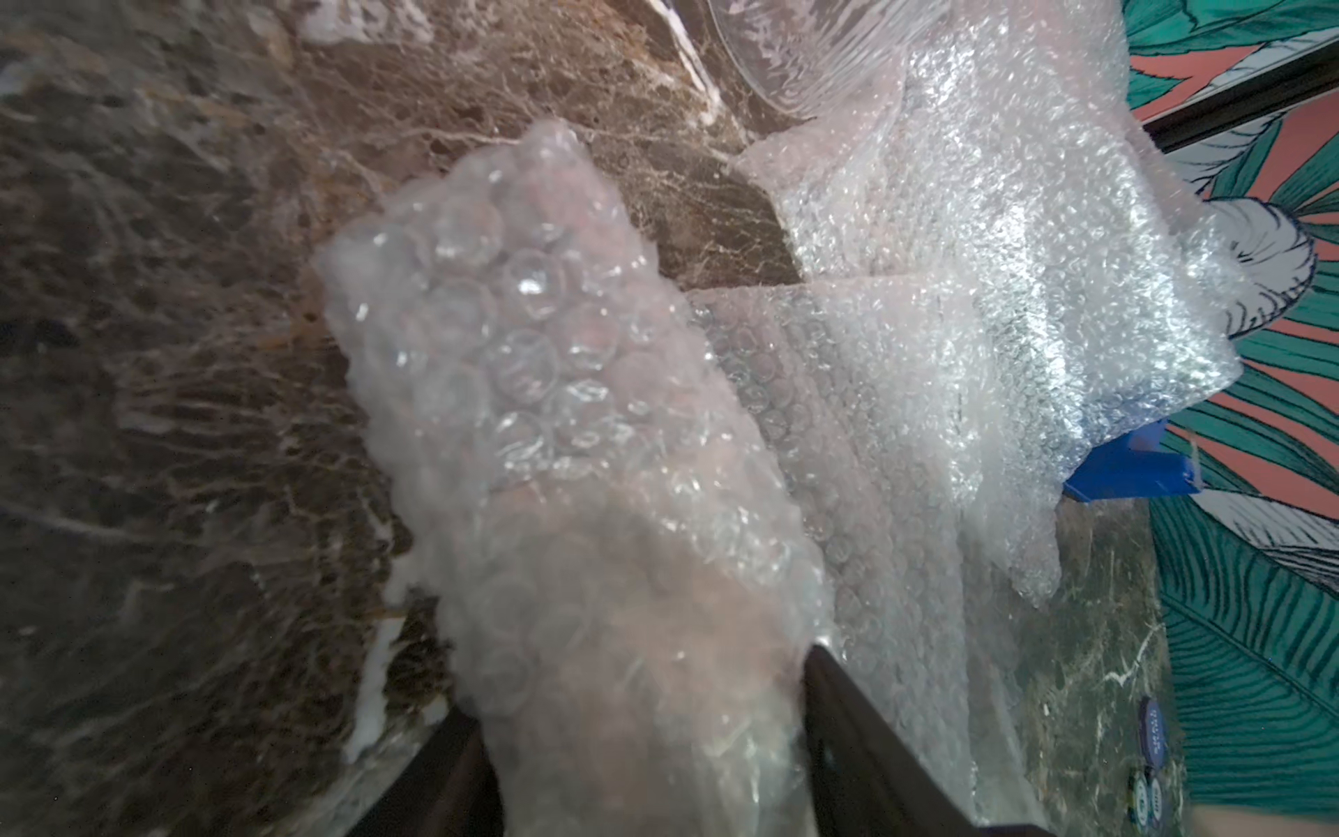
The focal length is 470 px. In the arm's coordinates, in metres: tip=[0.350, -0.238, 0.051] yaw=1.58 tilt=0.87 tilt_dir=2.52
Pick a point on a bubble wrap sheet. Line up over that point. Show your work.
Bubble wrap sheet: at (987, 178)
Where the gripper would land: (658, 671)
Gap right in the image ≈ 0.231 m
Gap up in the image ≈ 0.201 m
Image right, in the arm's axes = (cos(yaw), sin(yaw)) = (cos(1.58), sin(1.58)) = (-0.009, 1.000)
Image up, in the arm's axes = (-sin(yaw), cos(yaw)) = (-1.000, -0.009)
Move = gap right · image right + gap up · image up = 0.231 · (-0.009, 1.000) + 0.201 · (-1.000, -0.009) = (-0.203, 0.229) m
Target = tip + move = (0.350, -0.238) + (-0.203, 0.229) = (0.147, -0.009) m
Distance to move = √((-0.203)² + 0.229²) = 0.306 m
Lined up before the move (within 0.02 m)? 0.306 ≥ 0.02, so no
